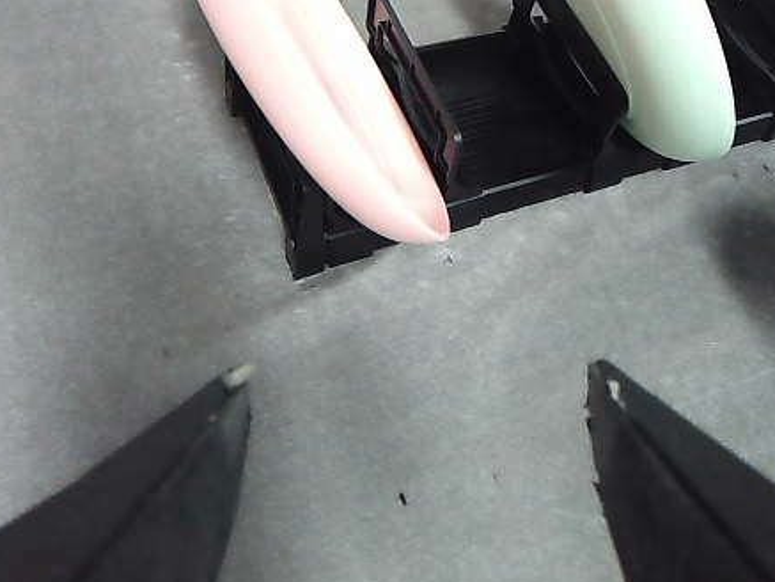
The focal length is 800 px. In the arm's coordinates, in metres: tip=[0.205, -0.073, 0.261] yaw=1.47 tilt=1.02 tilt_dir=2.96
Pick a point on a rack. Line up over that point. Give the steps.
Rack: pixel (548, 117)
Spot straight below the gripper: below the picture
Offset right in the picture ≈ 0.103 m
Offset up in the picture ≈ 0.272 m
Picture right, in the arm's axes = (cos(yaw), sin(yaw)) = (cos(1.47), sin(1.47)) = (0.101, 0.995)
Picture up, in the arm's axes = (-sin(yaw), cos(yaw)) = (-0.995, 0.101)
Move = offset right × picture right + offset up × picture up = 0.103 × (0.101, 0.995) + 0.272 × (-0.995, 0.101) = (-0.260, 0.130) m
Goal = tip + move = (0.205, -0.073) + (-0.260, 0.130) = (-0.055, 0.057) m
Distance to move = √((-0.260)² + 0.130²) = 0.291 m
Lined up already (within 0.02 m)? 0.291 ≥ 0.02, so no
